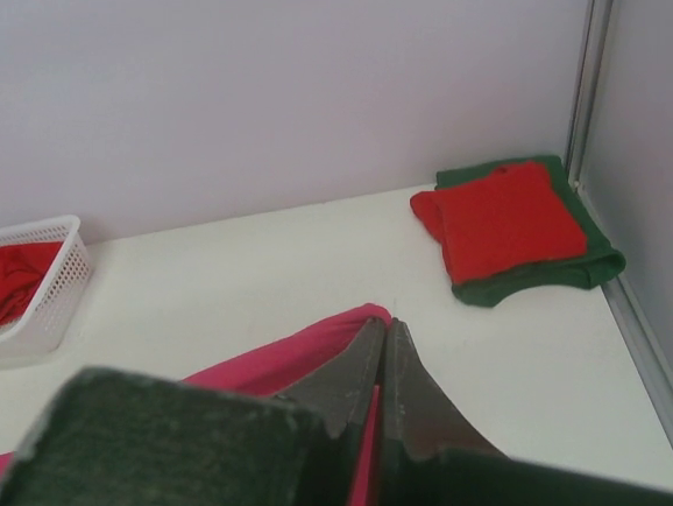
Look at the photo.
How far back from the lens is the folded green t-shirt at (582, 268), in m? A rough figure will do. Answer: 0.59 m.
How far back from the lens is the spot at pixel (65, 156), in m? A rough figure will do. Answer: 0.73 m.
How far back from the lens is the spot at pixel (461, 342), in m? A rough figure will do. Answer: 0.59 m.
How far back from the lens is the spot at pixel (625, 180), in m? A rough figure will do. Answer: 0.54 m.
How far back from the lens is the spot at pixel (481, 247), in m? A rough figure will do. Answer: 0.63 m.
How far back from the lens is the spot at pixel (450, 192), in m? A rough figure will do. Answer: 0.71 m.
